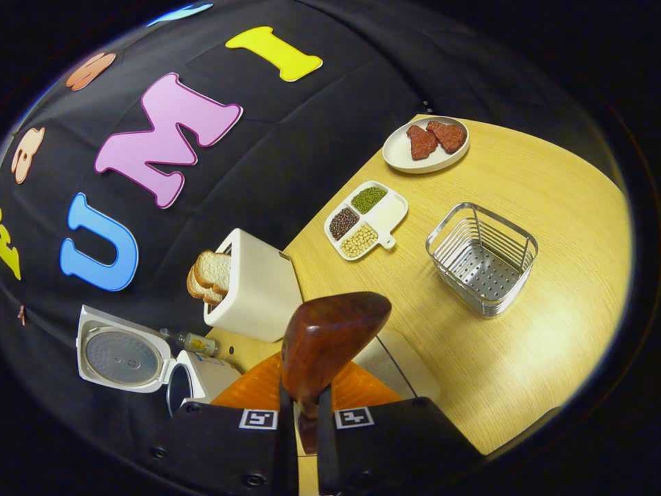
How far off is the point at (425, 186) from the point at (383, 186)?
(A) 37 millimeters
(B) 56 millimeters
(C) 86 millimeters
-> C
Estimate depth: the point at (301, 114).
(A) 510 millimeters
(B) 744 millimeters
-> A
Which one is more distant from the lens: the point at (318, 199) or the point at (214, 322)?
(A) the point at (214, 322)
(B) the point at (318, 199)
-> B
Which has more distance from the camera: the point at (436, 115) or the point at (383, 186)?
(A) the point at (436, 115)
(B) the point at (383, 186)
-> A
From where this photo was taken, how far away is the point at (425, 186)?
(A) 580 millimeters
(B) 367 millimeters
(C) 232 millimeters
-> B
